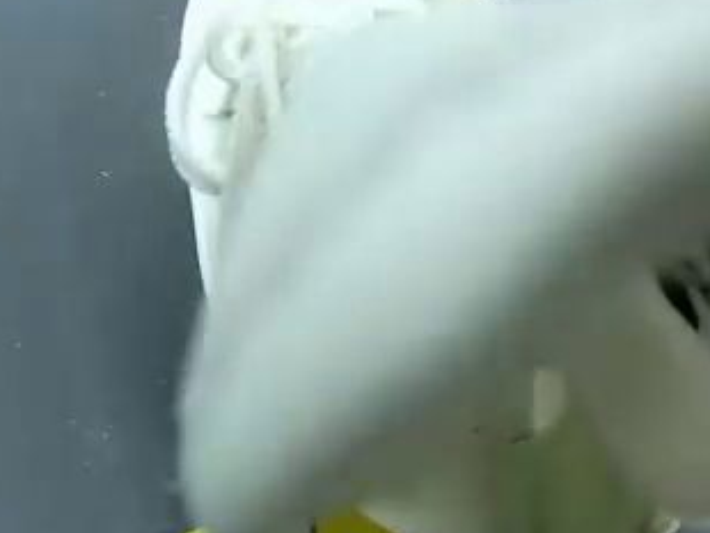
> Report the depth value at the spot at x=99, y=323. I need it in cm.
15.6
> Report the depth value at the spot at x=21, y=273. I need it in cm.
15.9
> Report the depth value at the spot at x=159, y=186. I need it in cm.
16.8
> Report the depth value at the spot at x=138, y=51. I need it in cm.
18.3
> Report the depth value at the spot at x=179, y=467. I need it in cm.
14.6
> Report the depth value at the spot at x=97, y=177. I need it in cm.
16.9
